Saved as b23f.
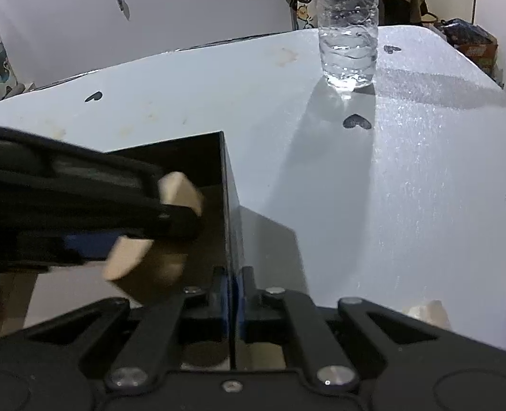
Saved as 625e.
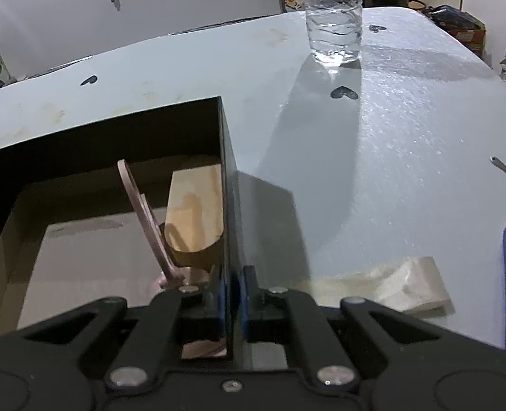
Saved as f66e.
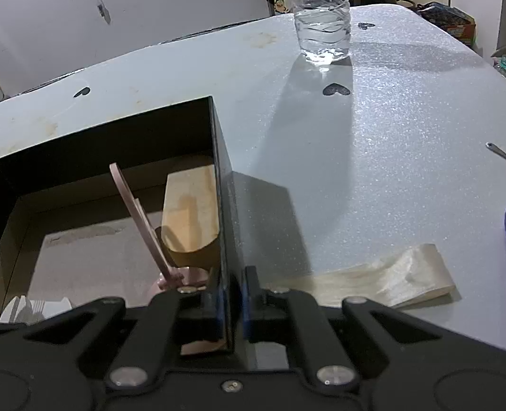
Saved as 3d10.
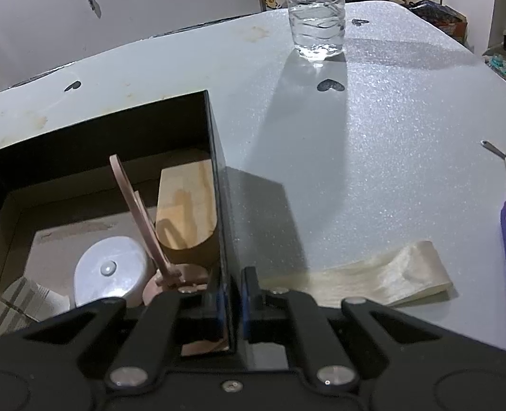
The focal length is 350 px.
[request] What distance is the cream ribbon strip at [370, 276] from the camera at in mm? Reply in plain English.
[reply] The estimated depth of the cream ribbon strip at [370, 276] from the camera is 190 mm.
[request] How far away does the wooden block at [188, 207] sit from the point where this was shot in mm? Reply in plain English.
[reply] The camera's distance to the wooden block at [188, 207] comes out to 213 mm.
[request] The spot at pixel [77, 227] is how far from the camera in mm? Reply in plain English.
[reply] The distance between the lens and the spot at pixel [77, 227] is 248 mm.
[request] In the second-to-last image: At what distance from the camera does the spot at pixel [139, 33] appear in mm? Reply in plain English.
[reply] Measured from the camera, the spot at pixel [139, 33] is 1112 mm away.
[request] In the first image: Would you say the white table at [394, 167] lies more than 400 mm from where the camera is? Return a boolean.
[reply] false
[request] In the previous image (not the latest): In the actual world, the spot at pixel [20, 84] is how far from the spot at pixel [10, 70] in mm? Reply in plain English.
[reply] Going straight from the spot at pixel [20, 84] to the spot at pixel [10, 70] covers 75 mm.
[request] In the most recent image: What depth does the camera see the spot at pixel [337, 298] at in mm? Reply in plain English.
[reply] Along the camera's viewing axis, the spot at pixel [337, 298] is 187 mm out.
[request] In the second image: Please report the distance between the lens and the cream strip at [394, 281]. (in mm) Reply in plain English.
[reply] From where the picture was taken, the cream strip at [394, 281] is about 190 mm away.
